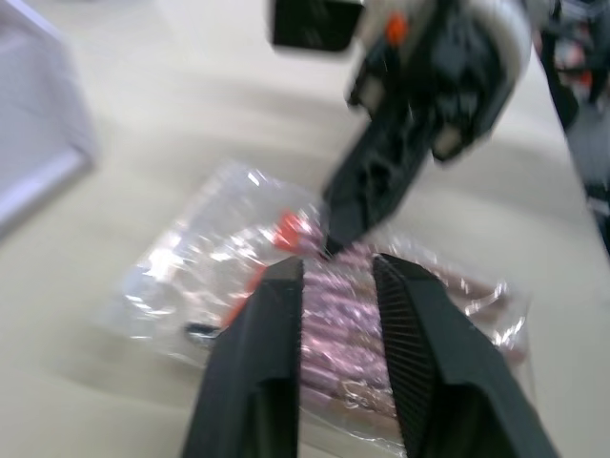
Query: Is the spot at column 180, row 287 more distant from the camera than 20 centimetres? Answer yes or no.
Result: no
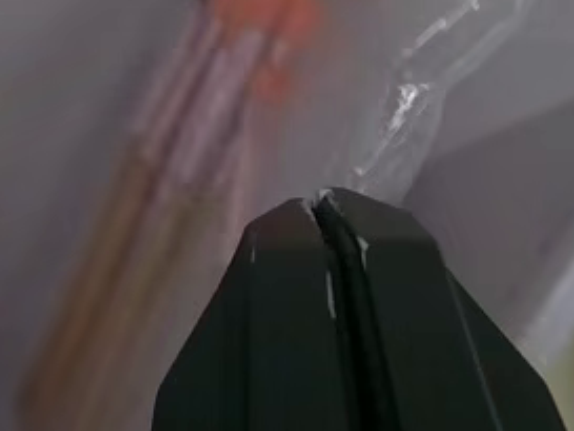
Query: Is the spot at column 341, row 217 more distant from the camera than 15 centimetres? Answer yes or no.
Result: no
